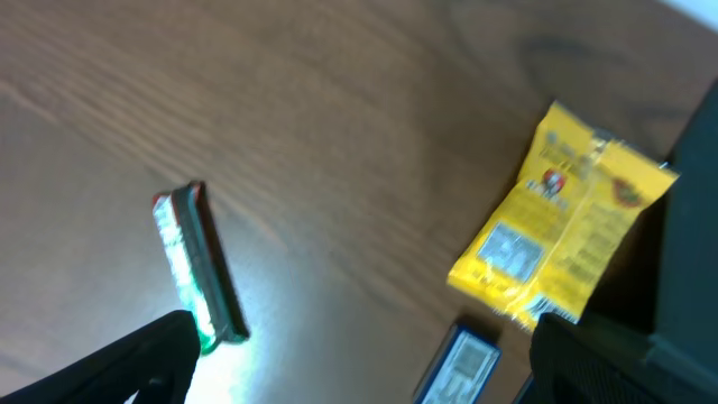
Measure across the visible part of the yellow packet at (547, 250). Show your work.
Physical span: about 16.4 cm
Edges: (509, 314), (614, 141)
Apparent span = sqrt((614 - 509)^2 + (314 - 141)^2) = 202 px
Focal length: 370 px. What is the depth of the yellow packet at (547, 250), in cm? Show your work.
Distance from the camera = focal length * physical span / apparent span = 370 * 16.4 / 202 = 30.0 cm
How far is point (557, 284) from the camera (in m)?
0.281
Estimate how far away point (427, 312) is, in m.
0.307
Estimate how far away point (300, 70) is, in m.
0.311
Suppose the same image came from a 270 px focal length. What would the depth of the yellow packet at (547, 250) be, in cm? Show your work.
Distance from the camera = focal length * physical span / apparent span = 270 * 16.4 / 202 = 21.9 cm
